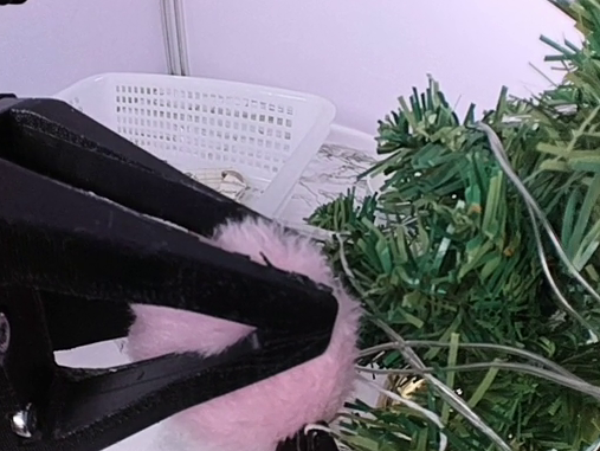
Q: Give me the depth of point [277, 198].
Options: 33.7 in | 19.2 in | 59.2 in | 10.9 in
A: 10.9 in
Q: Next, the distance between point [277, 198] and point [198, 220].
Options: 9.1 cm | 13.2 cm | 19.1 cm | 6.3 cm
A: 19.1 cm
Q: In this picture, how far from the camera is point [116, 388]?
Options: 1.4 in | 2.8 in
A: 2.8 in
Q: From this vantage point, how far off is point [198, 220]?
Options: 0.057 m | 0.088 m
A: 0.088 m
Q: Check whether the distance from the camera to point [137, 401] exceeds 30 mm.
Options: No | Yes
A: Yes
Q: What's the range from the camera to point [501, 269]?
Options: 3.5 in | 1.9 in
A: 3.5 in
